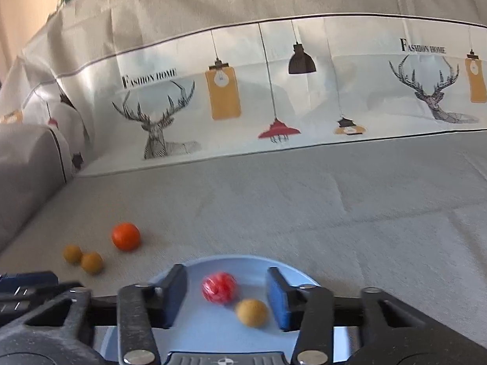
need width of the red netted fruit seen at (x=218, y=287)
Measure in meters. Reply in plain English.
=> The width across the red netted fruit seen at (x=218, y=287) works out to 0.03 m.
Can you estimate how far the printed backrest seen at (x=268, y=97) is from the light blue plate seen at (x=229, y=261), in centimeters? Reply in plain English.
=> The actual distance between the light blue plate seen at (x=229, y=261) and the printed backrest seen at (x=268, y=97) is close to 40 cm.
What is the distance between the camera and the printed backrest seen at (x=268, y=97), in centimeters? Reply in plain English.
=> The distance between the lens and the printed backrest seen at (x=268, y=97) is 56 cm.
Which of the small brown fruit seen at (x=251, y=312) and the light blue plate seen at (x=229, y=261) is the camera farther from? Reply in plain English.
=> In terms of distance to the camera, between the small brown fruit seen at (x=251, y=312) and the light blue plate seen at (x=229, y=261) the larger belongs to the light blue plate.
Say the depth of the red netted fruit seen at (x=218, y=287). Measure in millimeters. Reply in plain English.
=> The red netted fruit seen at (x=218, y=287) is at a depth of 256 mm.
